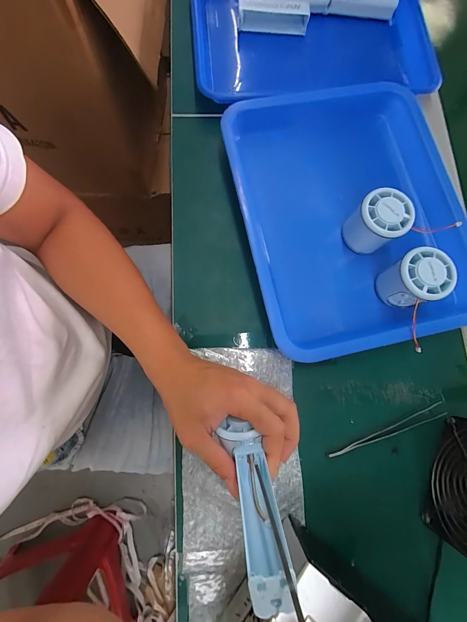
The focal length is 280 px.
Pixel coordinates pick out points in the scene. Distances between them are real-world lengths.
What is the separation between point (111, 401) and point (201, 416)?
0.260 meters

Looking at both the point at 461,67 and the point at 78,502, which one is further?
the point at 78,502

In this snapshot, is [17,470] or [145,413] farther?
[145,413]

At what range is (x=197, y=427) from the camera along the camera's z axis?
0.245 meters

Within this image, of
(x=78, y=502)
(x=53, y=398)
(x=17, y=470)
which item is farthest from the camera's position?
(x=78, y=502)

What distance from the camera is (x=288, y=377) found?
1.044ft

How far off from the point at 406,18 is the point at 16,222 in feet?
2.069

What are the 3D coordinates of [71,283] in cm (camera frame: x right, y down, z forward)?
(-17.1, -2.9, 29.7)

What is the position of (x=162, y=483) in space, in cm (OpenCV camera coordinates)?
(-24.0, 58.2, 94.8)

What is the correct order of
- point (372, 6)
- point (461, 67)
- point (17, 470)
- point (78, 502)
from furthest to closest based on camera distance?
1. point (78, 502)
2. point (461, 67)
3. point (372, 6)
4. point (17, 470)

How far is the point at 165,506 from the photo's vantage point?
94.8 cm

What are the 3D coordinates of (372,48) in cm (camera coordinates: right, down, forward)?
(22.3, -42.2, 45.3)

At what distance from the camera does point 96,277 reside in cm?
29.2

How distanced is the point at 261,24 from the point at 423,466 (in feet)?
2.047

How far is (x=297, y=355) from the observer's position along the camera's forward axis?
296mm

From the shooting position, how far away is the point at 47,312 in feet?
0.960

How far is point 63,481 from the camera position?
0.933 m

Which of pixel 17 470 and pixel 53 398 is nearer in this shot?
pixel 17 470

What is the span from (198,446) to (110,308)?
161 millimetres

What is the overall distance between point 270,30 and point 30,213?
437mm

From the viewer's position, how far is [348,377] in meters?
0.326

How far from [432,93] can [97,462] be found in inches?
28.58

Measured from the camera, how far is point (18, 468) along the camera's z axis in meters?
0.246
